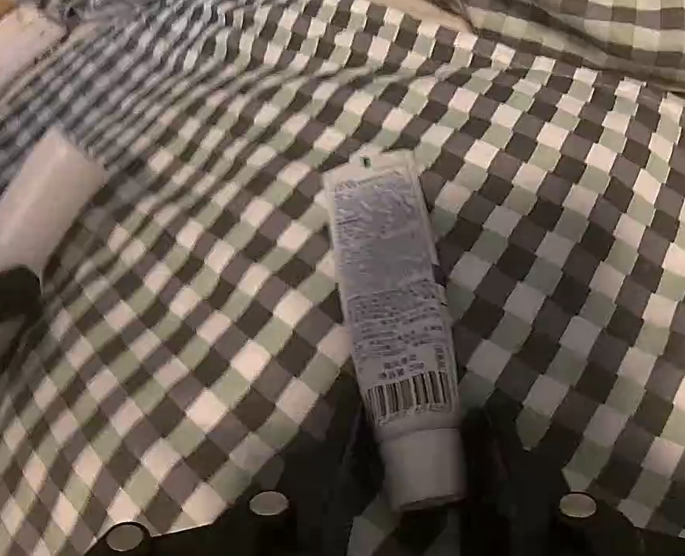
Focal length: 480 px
The distance of the spot at pixel (38, 467) from the tube seen at (395, 326) is about 0.129 meters.
The range from the camera to the tube seen at (395, 326) is 0.124 meters.
Measured point to point, the spot at pixel (246, 78) and the spot at pixel (433, 528) are 0.213 meters apart.
The z-distance from the camera to the spot at pixel (682, 351) is 0.111 meters.
Of the spot at pixel (433, 528) and the spot at pixel (246, 78), the one sitting further away is the spot at pixel (246, 78).
From the look of it, the spot at pixel (213, 236) is 0.172 meters from the camera.
A straight line from the spot at pixel (682, 351) to the spot at pixel (314, 415) would be 0.106 meters long.
